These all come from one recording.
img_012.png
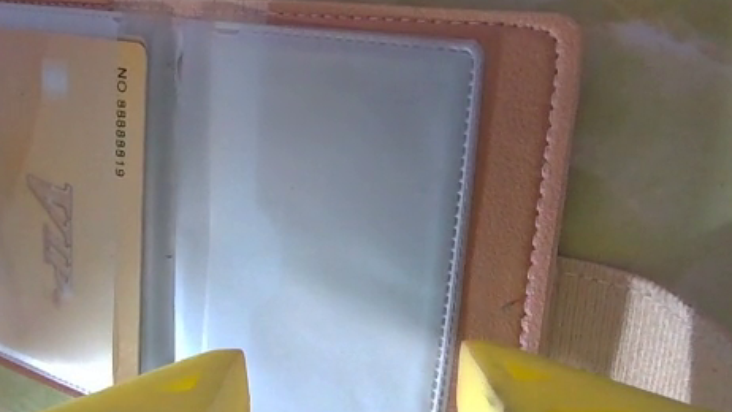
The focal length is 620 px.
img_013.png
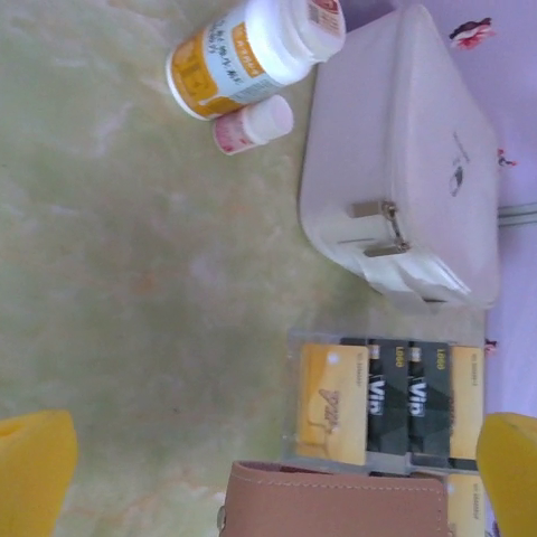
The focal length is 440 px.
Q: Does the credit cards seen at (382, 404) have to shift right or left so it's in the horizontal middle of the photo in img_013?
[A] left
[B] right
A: [A] left
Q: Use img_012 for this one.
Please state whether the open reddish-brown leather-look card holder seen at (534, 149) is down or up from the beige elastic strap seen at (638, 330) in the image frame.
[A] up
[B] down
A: [A] up
